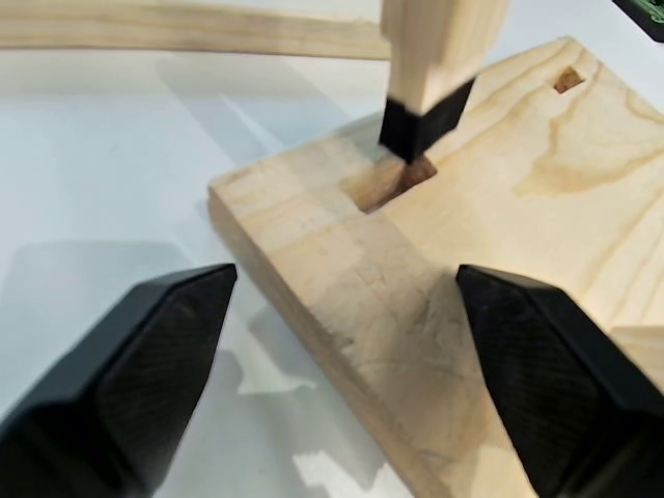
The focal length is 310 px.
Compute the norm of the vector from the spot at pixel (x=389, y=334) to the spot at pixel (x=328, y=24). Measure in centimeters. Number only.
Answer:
17.3
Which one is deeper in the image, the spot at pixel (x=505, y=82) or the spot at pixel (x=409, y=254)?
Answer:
spot at pixel (x=505, y=82)
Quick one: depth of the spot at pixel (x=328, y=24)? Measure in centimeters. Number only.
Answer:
17.3
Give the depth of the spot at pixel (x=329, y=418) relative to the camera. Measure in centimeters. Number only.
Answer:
11.2
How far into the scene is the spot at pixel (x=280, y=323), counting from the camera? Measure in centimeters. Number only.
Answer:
12.0
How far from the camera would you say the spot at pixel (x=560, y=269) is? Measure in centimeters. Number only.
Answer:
11.7
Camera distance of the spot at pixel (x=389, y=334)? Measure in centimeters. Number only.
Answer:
9.1
